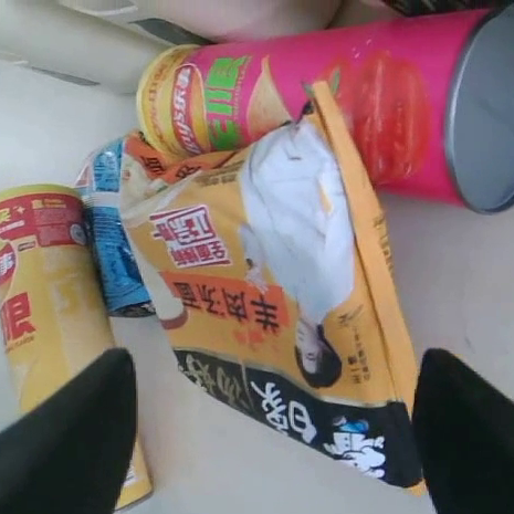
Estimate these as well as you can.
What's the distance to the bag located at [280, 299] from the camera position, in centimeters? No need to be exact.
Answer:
20
